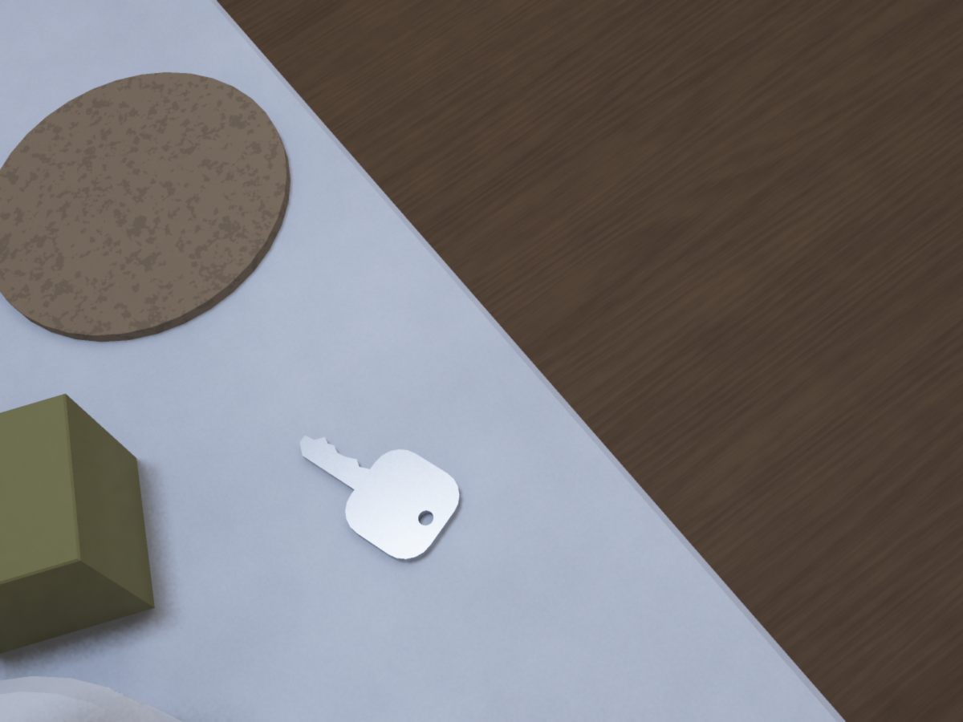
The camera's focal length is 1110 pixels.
Of the pair the coaster @ column 140, row 206 and the key @ column 392, row 498, the one farther out is the coaster.
Between pixel column 216, row 201 and pixel column 119, row 573, the greater distance from the camera belongs to pixel column 216, row 201.
Measured from the camera, pixel column 940, row 647 is 1092 millimetres away.
